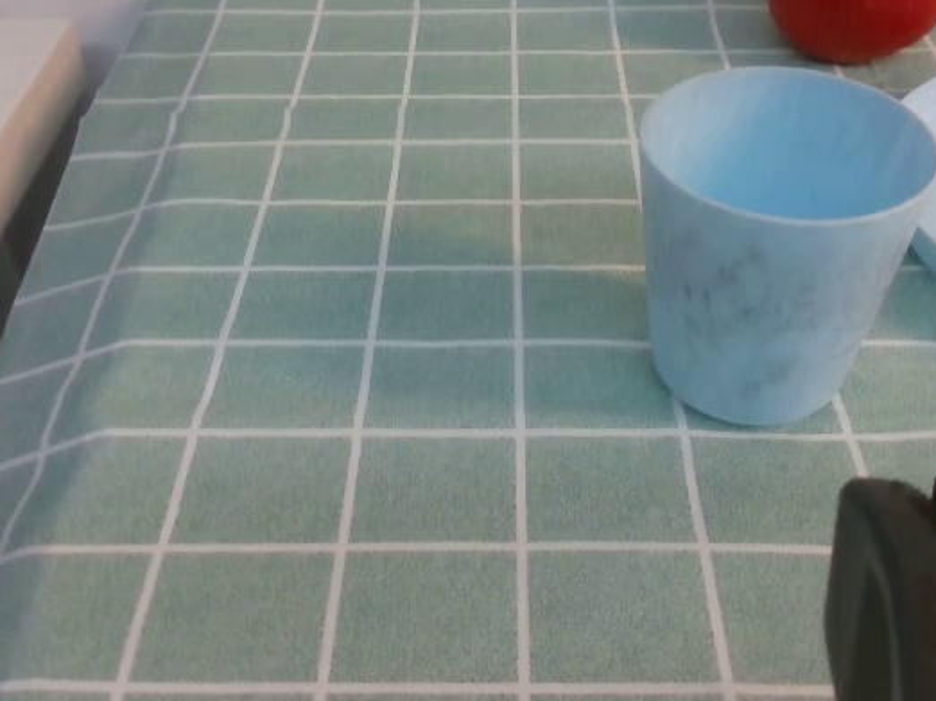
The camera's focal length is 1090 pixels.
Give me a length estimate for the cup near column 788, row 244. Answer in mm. 107 mm
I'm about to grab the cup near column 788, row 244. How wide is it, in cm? 7.0 cm
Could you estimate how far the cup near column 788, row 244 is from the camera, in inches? 10.9 in
